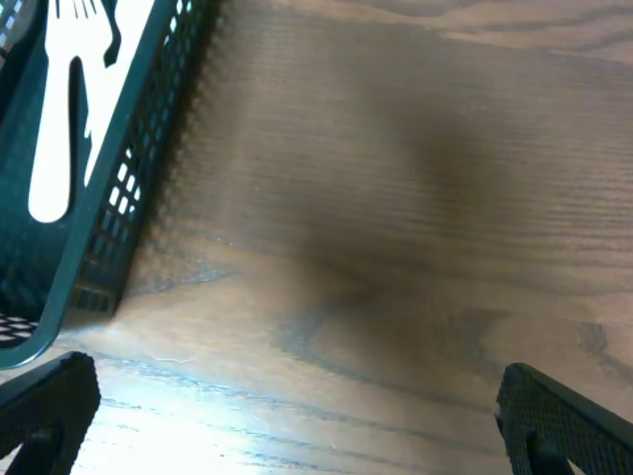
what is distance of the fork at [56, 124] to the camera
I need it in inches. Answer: 10
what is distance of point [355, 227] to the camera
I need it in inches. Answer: 10
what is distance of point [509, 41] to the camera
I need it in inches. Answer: 12
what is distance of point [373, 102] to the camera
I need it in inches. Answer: 11
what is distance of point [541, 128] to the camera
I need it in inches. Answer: 11
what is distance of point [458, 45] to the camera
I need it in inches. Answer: 12
